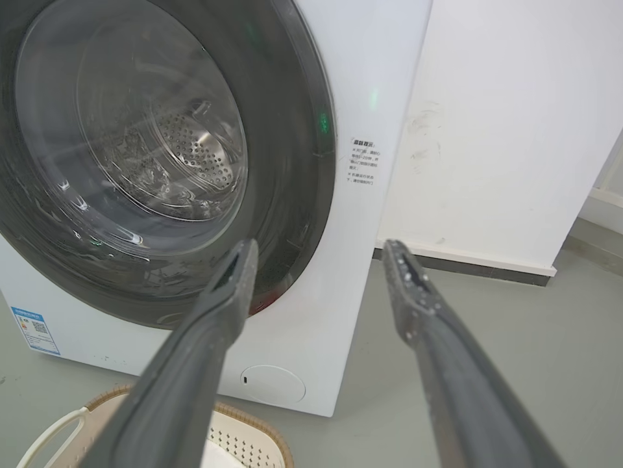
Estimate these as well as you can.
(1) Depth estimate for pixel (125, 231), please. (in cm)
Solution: 45.1 cm
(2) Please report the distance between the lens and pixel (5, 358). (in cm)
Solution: 63.8 cm
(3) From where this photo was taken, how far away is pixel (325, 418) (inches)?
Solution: 23.5 in
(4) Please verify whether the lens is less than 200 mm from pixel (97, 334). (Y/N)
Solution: N
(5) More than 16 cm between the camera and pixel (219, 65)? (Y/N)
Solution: Y
